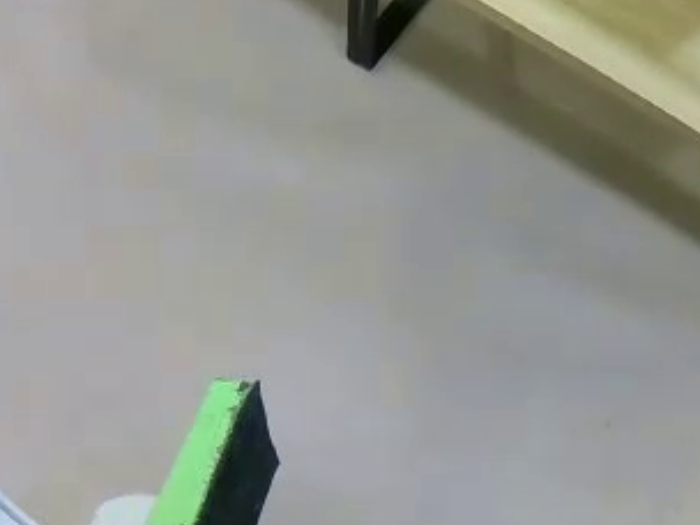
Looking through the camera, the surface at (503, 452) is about 0.57 metres away.
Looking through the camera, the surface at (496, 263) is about 0.61 metres away.
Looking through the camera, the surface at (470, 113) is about 0.64 metres away.
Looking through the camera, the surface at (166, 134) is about 0.63 metres away.
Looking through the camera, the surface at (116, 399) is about 0.58 metres away.
